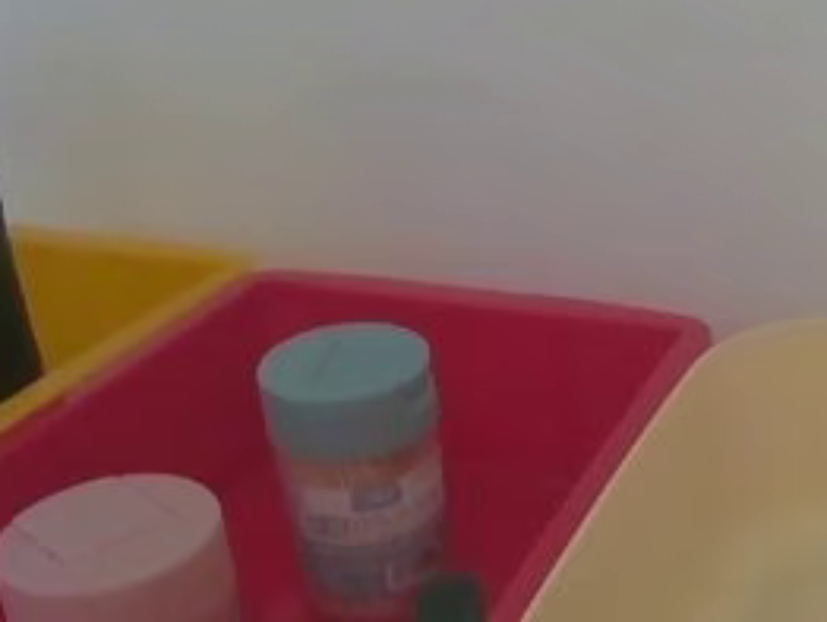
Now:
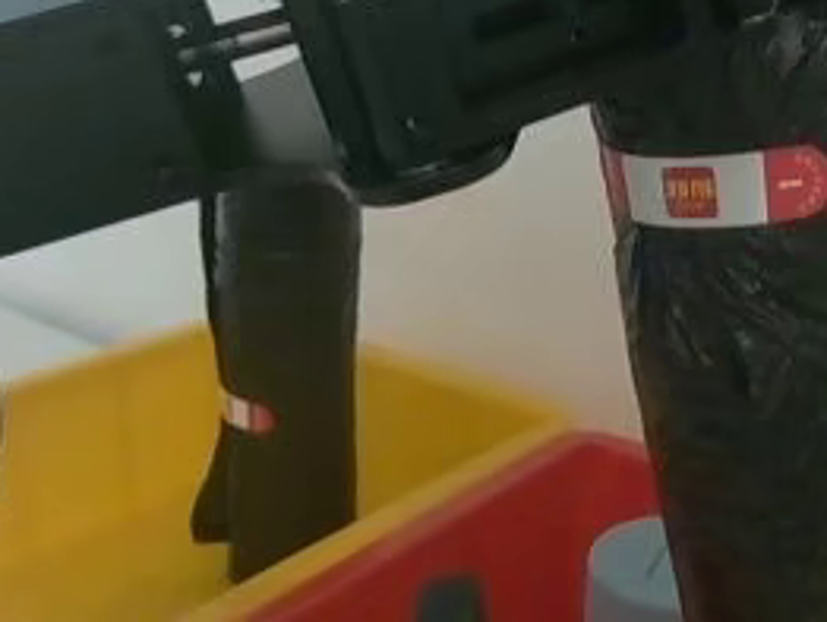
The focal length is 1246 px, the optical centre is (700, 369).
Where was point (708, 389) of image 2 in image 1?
moved
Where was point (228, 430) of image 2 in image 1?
out of view
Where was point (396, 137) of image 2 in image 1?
moved
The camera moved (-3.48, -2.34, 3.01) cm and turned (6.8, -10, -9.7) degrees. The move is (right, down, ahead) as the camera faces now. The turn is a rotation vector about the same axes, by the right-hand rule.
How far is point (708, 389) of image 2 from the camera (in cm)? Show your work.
In image 1: it moved, so can't triangulate
Depth: about 17.3 cm
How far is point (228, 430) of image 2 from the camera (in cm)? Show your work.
In image 1: out of view, so can't triangulate
Depth: about 42.8 cm
